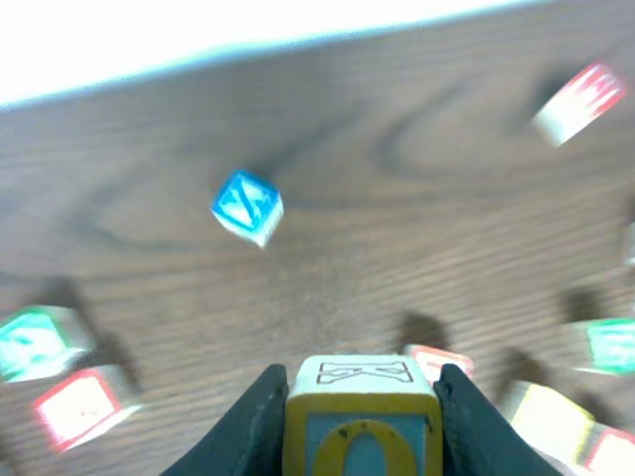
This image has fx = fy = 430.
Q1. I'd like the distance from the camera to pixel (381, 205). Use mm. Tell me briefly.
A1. From where the picture was taken, pixel (381, 205) is about 297 millimetres away.

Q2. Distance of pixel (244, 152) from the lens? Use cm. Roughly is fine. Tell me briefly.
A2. From the viewpoint of this photo, pixel (244, 152) is 31 centimetres away.

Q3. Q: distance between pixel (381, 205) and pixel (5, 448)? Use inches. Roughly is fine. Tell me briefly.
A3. As the crow flies, pixel (381, 205) to pixel (5, 448) is 11 inches.

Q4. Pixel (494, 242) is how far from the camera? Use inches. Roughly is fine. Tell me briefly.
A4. The camera sees pixel (494, 242) at a depth of 11 inches.

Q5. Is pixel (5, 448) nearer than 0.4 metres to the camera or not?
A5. yep

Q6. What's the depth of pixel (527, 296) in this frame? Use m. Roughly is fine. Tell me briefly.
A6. The depth of pixel (527, 296) is 0.28 metres.

